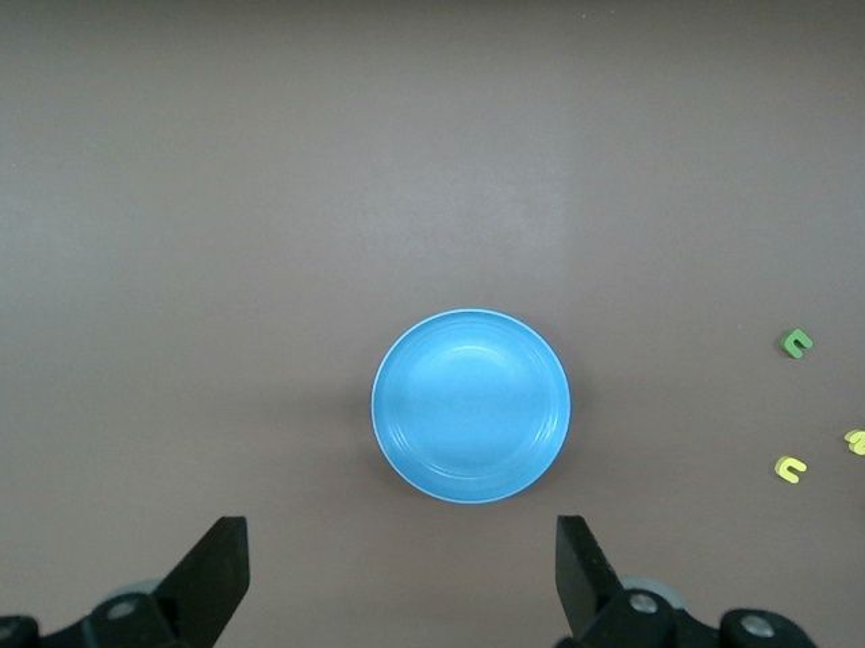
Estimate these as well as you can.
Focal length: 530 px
Operator: More than 37 cm wide: is that true of the round mid-blue plate?
[a] No [b] Yes
Robot: [a]
